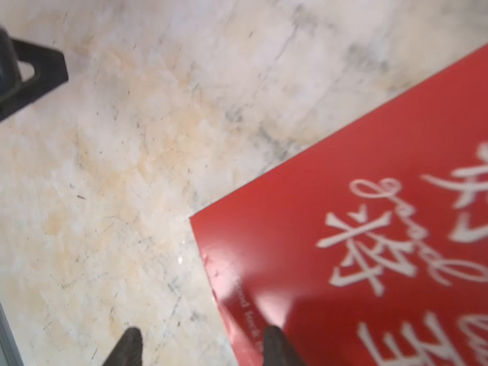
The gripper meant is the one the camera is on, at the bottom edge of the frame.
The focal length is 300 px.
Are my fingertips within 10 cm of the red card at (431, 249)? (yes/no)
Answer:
Yes
